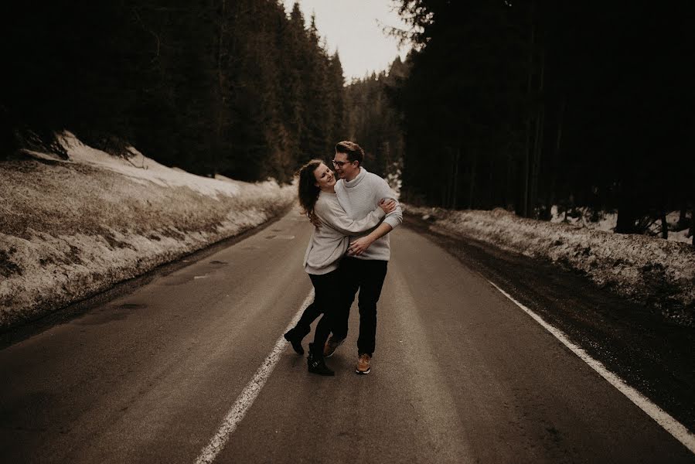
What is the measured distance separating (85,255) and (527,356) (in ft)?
23.9

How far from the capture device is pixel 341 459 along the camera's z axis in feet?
8.45

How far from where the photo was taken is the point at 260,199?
23.7 metres

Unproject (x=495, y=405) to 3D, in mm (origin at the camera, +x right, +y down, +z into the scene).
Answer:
(1281, 1506, 3285)

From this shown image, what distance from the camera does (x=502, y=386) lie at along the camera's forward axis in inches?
142

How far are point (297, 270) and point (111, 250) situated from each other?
3.72 metres

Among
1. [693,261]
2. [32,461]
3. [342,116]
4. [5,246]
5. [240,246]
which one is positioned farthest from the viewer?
[342,116]

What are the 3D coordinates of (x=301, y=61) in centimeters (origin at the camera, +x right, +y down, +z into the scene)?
(-746, -2789, 6194)

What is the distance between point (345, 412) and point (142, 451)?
1.50 meters

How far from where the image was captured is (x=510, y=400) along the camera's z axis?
3.36m

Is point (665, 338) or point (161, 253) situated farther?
point (161, 253)

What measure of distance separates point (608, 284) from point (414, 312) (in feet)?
14.4

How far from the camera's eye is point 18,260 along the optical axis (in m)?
5.59

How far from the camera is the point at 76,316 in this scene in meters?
5.18

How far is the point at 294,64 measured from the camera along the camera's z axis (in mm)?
55750

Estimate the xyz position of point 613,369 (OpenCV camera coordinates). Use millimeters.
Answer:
(2787, 1438, 3967)

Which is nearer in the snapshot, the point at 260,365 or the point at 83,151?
the point at 260,365

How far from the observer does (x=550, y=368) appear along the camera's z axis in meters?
3.99

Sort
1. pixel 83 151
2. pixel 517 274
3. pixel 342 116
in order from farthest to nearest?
pixel 342 116 > pixel 83 151 > pixel 517 274

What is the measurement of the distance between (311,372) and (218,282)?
3977 millimetres

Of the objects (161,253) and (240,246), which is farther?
(240,246)

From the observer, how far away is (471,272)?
870 cm

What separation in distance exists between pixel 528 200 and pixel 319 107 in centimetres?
5155
